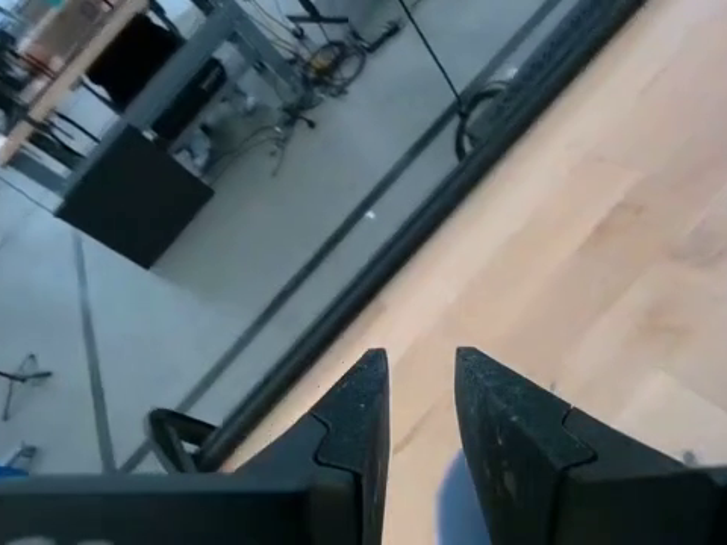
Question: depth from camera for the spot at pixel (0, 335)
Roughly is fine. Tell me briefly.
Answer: In camera coordinates, the spot at pixel (0, 335) has a depth of 338 cm.

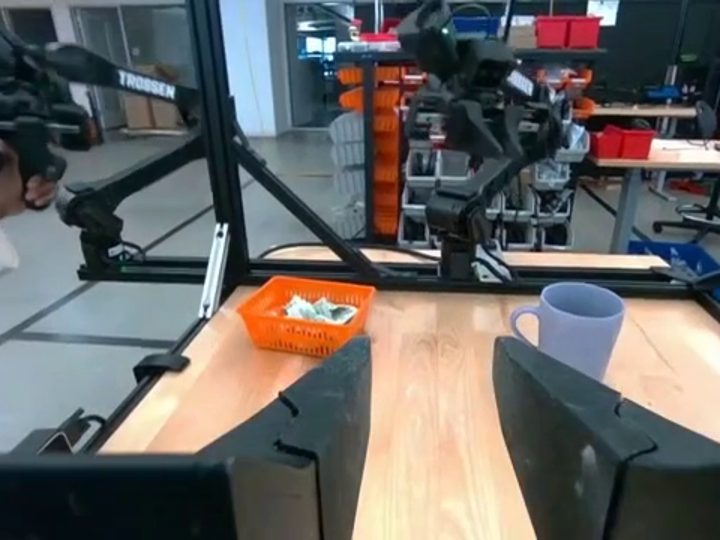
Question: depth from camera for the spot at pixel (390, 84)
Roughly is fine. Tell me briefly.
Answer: In camera coordinates, the spot at pixel (390, 84) has a depth of 253 cm.

